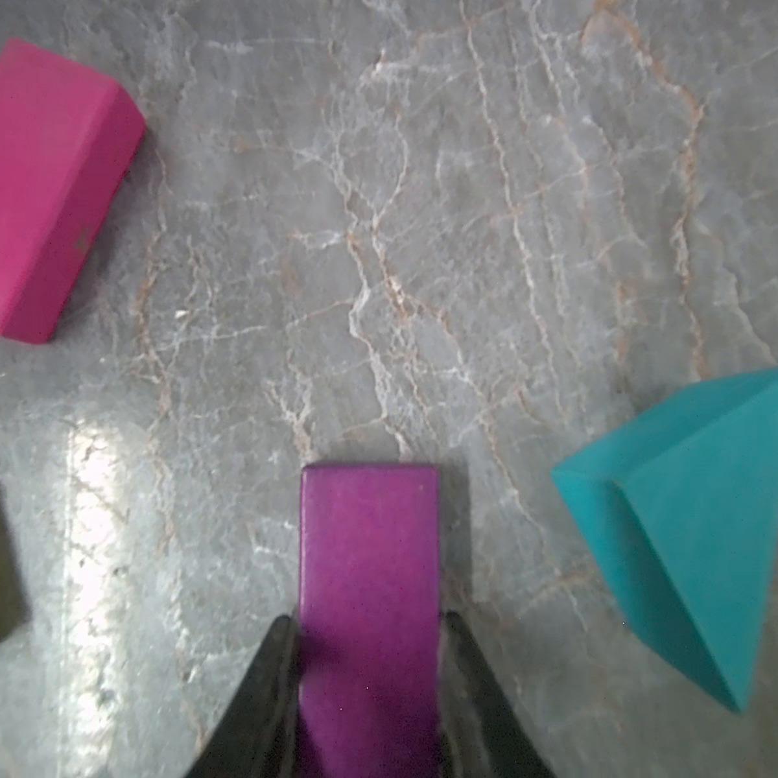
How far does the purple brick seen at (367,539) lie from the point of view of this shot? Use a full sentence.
The camera is separated from the purple brick seen at (367,539) by 8.9 cm.

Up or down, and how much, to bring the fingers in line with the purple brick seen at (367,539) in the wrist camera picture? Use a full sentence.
Measured in the wrist cam image, the purple brick seen at (367,539)'s vertical distance from the end effector's aim line is 2.2 cm up.

